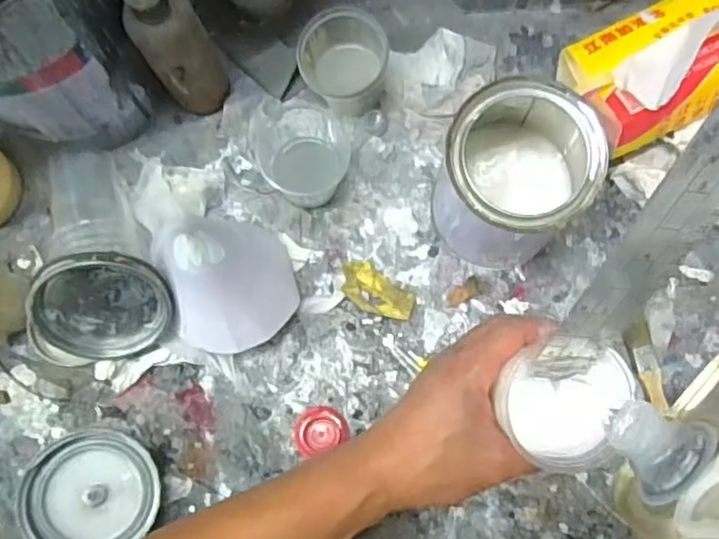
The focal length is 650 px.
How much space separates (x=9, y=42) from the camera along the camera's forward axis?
417 millimetres

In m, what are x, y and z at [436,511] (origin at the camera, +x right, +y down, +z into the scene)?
(0.065, 0.198, 0.515)

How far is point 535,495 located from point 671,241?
1.055 ft

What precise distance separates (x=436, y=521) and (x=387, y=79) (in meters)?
0.374

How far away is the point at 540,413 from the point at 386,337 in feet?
0.715

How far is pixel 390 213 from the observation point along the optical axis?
56.0 cm

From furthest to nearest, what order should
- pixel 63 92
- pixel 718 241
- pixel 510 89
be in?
pixel 718 241 > pixel 63 92 > pixel 510 89

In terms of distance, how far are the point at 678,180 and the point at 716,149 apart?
1.7 cm

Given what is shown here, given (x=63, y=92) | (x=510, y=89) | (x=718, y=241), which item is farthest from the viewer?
(x=718, y=241)

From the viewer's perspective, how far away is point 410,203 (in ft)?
1.841

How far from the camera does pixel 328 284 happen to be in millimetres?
551

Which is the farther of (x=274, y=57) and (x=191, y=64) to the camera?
(x=274, y=57)

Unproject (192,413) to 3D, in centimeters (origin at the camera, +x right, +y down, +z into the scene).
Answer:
(-13.6, 12.1, 54.0)

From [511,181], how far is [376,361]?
0.599 feet

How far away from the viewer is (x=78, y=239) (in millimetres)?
510

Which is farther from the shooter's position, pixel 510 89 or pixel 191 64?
pixel 191 64

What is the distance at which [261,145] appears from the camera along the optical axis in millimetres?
567

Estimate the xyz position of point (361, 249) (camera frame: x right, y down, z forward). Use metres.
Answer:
(0.004, -0.015, 0.555)

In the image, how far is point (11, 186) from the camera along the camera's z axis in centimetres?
55.9

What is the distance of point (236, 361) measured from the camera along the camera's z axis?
54.2 cm

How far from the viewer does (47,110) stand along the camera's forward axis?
49.7cm

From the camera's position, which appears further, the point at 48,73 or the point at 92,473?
the point at 92,473

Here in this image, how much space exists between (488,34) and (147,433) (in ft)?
1.476
